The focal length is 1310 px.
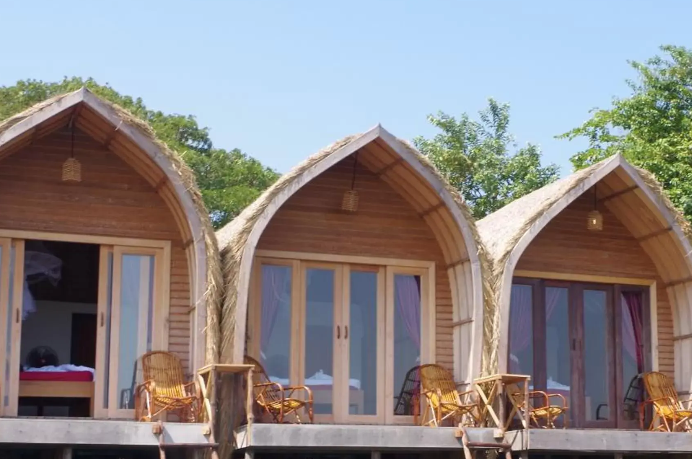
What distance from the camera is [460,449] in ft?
43.5

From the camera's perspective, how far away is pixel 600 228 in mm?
15664

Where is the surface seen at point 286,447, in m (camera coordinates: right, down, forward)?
(-0.56, 2.06, 12.43)

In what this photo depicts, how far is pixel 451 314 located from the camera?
14.9 meters

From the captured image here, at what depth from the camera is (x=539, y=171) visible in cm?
2724

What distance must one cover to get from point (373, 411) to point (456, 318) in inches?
55.5

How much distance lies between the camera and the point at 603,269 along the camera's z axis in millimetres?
15803

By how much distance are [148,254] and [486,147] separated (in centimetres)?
1485

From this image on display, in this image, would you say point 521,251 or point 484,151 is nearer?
point 521,251

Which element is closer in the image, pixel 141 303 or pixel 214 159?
pixel 141 303

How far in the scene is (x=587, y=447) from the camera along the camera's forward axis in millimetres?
13476

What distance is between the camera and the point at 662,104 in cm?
2424

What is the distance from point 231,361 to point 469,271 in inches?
113

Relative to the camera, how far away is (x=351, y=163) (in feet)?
48.9

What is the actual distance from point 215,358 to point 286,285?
1.69 metres

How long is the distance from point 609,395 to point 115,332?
5.92 m

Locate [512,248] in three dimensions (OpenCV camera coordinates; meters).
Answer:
(1.80, 0.21, 14.11)

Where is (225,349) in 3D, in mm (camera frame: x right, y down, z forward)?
(-1206, 1202, 13160)

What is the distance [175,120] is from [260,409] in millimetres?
19833

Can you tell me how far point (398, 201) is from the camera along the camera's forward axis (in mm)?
15090

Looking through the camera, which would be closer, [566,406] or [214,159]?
[566,406]
